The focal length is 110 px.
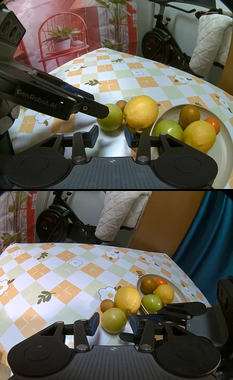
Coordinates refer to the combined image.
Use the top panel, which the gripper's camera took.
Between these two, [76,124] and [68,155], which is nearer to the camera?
[68,155]

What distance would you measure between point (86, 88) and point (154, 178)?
27.7cm

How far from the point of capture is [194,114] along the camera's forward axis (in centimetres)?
14.6

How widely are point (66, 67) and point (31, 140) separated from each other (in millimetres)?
329

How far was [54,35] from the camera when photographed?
0.65 m

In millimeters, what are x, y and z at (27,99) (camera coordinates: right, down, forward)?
(-61, -2, 61)

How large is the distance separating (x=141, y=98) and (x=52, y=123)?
18.7 cm

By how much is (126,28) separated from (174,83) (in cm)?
84.5

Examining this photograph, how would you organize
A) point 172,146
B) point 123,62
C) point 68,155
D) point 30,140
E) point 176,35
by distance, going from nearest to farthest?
1. point 172,146
2. point 68,155
3. point 30,140
4. point 123,62
5. point 176,35

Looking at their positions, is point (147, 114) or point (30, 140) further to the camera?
point (30, 140)

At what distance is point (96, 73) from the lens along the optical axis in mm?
345

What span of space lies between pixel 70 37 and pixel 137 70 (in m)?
0.70

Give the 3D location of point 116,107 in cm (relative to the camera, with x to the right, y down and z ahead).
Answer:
(0.8, 1.0, 17.8)

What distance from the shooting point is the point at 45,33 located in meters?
0.60

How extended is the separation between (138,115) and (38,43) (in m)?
0.91

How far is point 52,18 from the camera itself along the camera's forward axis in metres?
0.54

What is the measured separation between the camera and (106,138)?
181 millimetres

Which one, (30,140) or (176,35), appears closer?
(30,140)

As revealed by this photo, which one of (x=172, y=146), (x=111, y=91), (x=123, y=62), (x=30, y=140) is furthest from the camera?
(x=123, y=62)

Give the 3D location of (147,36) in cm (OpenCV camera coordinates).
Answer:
(42.4, -78.3, 108.2)

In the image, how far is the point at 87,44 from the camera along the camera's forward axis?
0.83 metres

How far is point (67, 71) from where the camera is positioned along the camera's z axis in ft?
1.24

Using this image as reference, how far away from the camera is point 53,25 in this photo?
59.1 cm
